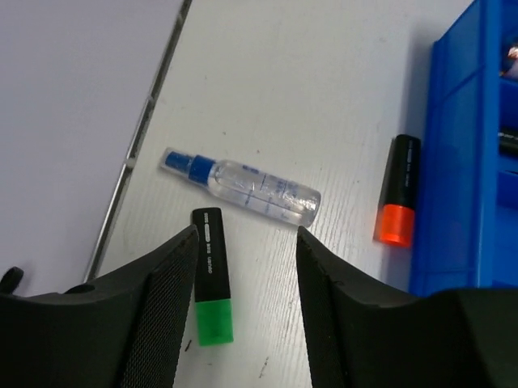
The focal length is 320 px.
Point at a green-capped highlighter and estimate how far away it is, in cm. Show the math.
Pixel: (211, 283)
Opposite edges: (205, 209), (216, 344)
Size in the image = √((216 − 205)² + (344 − 209)²) = 135 px
Real size ≈ 10.3 cm
Distance = focal length × real size / size in the image = 320 × 10.3 / 135 = 24.4 cm
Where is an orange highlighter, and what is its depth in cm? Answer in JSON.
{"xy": [396, 230], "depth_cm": 26.8}
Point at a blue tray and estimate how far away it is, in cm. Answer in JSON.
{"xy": [466, 222], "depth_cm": 21.5}
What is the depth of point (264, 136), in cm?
29.3
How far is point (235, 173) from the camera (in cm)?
25.3
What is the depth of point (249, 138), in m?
0.291
